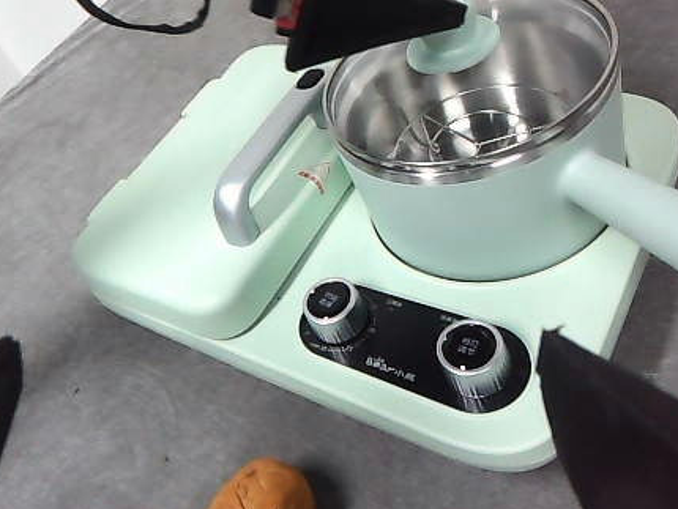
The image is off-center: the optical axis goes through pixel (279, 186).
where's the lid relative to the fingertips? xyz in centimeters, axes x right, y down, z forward 8.0, -6.8, 31.8
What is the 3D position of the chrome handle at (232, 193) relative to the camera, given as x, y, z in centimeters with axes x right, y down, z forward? -2.9, 0.4, 43.4
